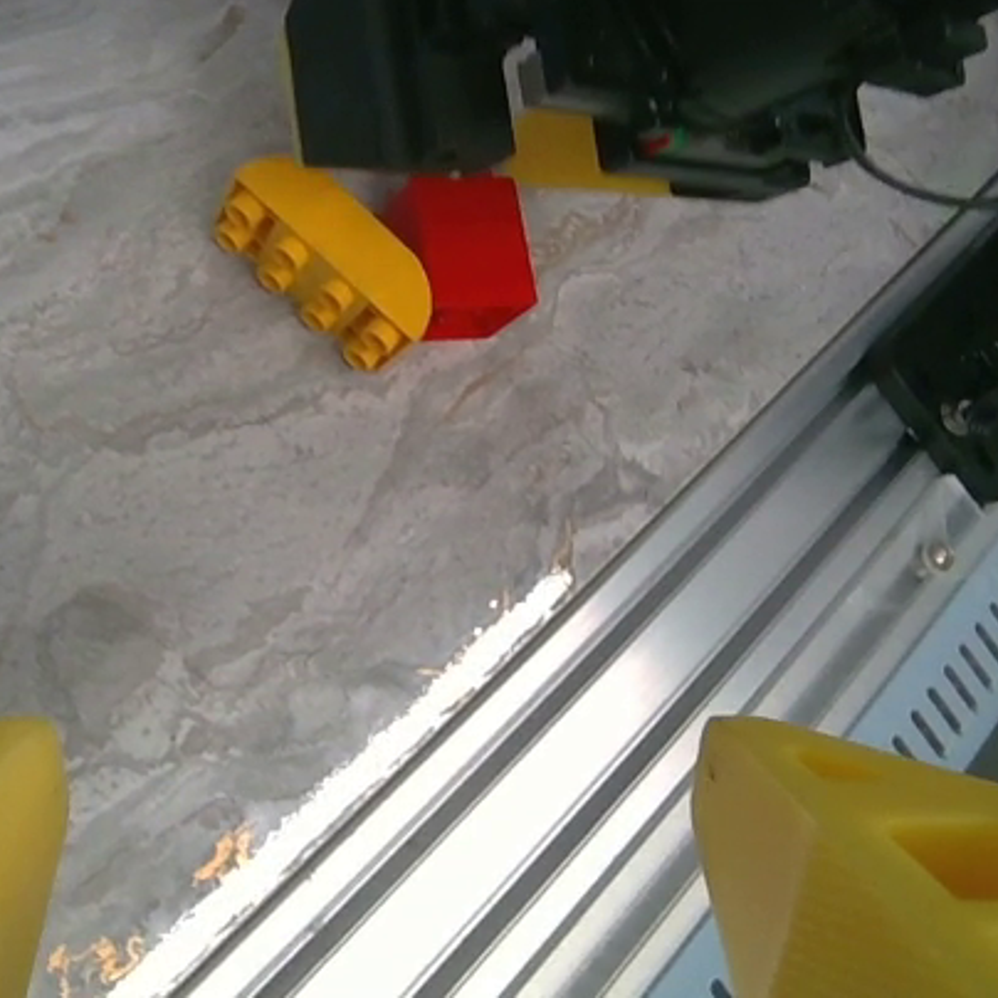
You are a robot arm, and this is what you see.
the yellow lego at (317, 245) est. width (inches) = 1.3
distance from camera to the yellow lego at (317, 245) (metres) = 0.248
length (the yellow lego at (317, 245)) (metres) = 0.062
